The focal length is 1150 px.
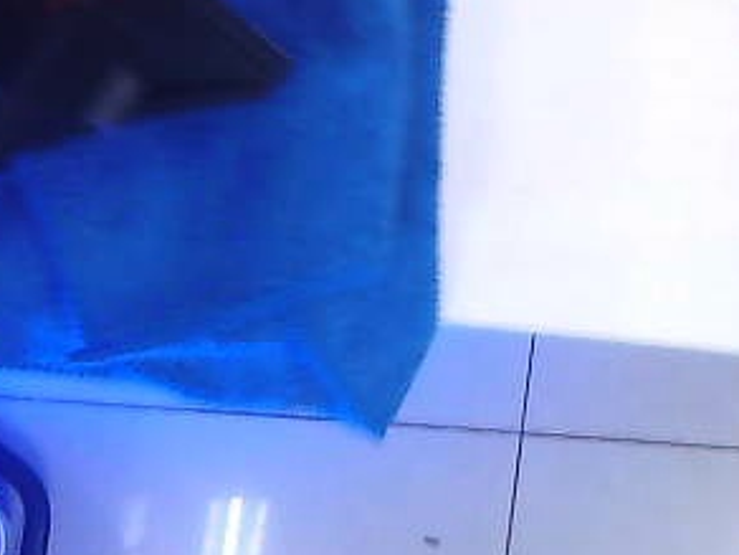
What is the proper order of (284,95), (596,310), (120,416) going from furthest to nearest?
1. (120,416)
2. (596,310)
3. (284,95)

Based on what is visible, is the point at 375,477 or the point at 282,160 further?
the point at 375,477

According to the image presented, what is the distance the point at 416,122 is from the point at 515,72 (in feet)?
0.129

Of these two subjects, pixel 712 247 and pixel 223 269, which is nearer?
pixel 223 269

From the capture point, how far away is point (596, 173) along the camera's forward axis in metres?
0.327

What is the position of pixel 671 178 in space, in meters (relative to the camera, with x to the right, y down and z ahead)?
(0.089, -0.029, 0.332)

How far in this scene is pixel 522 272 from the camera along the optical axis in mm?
324

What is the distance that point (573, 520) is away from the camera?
1.145 meters

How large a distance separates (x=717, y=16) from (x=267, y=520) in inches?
32.43

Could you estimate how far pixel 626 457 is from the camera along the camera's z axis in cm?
115.1

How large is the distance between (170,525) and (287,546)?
10.3 cm

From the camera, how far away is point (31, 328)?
29.3 cm

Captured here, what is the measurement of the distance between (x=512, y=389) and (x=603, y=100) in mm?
813

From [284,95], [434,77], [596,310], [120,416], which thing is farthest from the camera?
[120,416]

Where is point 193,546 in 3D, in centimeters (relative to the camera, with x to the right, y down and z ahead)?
(-14.9, 23.2, 106.6)

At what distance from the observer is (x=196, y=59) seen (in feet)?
0.801

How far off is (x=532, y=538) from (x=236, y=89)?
3.105ft

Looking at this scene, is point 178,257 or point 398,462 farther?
point 398,462

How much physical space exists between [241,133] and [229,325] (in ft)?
0.157

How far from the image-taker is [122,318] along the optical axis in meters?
0.292

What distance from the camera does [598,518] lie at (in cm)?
115.0

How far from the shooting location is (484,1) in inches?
12.48

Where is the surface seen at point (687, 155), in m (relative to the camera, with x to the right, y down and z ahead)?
(0.094, -0.036, 0.333)
